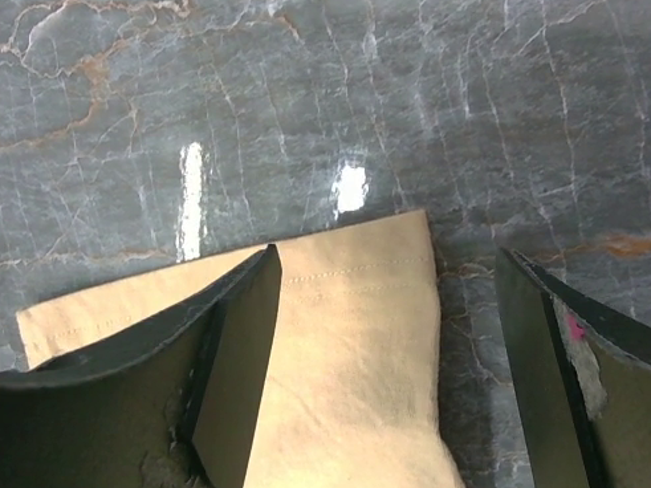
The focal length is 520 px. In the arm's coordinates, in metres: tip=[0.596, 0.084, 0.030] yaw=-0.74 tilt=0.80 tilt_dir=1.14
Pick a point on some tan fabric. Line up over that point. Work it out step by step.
Tan fabric: at (358, 324)
Going straight down, the gripper lands at: (396, 256)
Gap right in the picture ≈ -0.015 m
Gap up in the picture ≈ -0.025 m
Picture right, in the arm's axes = (cos(yaw), sin(yaw)) = (cos(-0.74), sin(-0.74)) = (0.738, -0.674)
Picture up, in the arm's axes = (-sin(yaw), cos(yaw)) = (0.674, 0.738)
Move = gap right × picture right + gap up × picture up = -0.015 × (0.738, -0.674) + (-0.025) × (0.674, 0.738) = (-0.028, -0.008) m
New position = tip + move = (0.596, 0.084) + (-0.028, -0.008) = (0.568, 0.076) m
Distance to move = √((-0.028)² + (-0.008)²) = 0.029 m
Lined up before the move (within 0.02 m)? 0.029 ≥ 0.02, so no
